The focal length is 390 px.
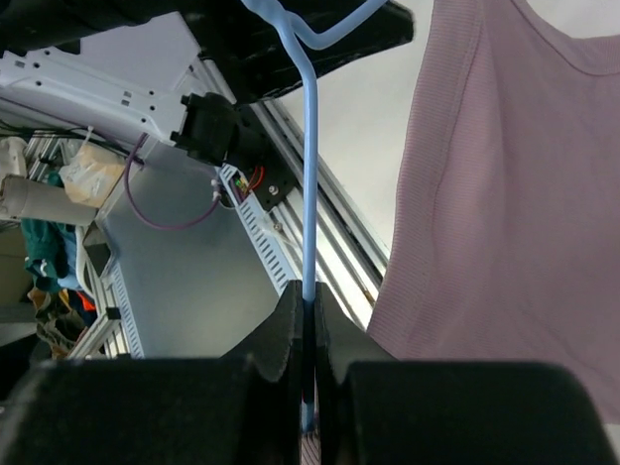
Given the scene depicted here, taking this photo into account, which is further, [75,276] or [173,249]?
[75,276]

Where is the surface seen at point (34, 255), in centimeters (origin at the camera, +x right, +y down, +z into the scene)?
(-72.4, 6.0, 101.6)

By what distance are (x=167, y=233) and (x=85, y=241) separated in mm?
312

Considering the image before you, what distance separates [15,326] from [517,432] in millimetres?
2264

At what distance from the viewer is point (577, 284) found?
0.31 meters

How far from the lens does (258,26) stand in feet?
0.56

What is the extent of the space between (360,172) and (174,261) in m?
0.40

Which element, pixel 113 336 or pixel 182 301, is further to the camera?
pixel 113 336

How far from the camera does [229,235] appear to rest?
631 millimetres

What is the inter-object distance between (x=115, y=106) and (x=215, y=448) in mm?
511

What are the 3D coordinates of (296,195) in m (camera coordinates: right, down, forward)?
(-0.020, -0.052, 0.555)

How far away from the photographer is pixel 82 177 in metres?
0.86

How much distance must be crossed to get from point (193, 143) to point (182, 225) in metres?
0.25

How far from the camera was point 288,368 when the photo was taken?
6.7cm

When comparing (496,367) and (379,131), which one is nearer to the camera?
(496,367)

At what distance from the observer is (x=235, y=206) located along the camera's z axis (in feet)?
2.07

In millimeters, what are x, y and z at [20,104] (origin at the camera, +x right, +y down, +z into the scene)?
(-496, -219, 665)

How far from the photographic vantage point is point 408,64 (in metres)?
0.48

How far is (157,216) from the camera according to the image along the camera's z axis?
0.77m

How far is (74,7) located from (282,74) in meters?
0.11

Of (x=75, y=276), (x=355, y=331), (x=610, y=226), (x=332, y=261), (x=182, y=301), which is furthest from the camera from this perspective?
(x=75, y=276)

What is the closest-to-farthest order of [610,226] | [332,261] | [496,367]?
[496,367] < [610,226] < [332,261]

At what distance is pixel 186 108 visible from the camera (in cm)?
49.3
